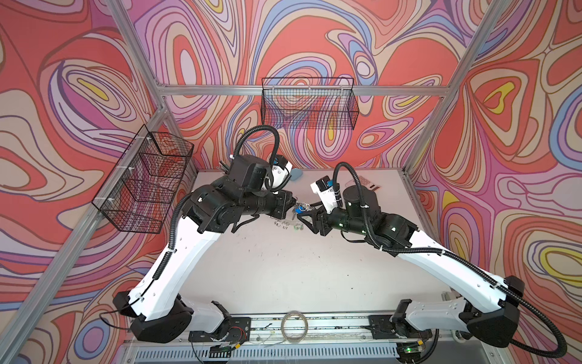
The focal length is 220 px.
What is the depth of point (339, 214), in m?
0.57
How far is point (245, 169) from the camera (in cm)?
40.9
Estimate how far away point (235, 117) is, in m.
1.04
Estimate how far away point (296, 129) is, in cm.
111.5
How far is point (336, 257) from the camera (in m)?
0.92
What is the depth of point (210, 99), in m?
0.97
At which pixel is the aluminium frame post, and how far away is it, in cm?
(160, 86), 89.5 cm
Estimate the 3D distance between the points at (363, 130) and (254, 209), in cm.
84.7
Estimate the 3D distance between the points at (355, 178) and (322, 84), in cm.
65.7
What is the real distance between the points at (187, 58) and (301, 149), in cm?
63.2
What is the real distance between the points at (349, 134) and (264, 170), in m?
0.81
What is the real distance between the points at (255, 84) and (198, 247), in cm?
77.1
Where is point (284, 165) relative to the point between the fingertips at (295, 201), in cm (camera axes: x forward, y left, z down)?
-6.9, 2.7, -9.1
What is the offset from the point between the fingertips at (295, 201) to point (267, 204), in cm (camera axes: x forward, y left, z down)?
-11.5, 6.2, 0.3
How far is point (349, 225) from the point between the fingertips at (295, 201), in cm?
16.0
